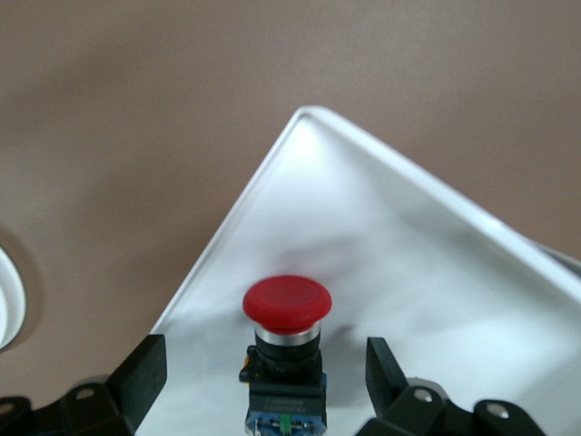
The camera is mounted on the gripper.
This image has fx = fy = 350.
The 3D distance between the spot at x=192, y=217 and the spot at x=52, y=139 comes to 14.5 centimetres.
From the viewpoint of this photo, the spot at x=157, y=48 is 29.2 centimetres away.
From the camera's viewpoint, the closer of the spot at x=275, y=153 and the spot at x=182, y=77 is the spot at x=275, y=153.
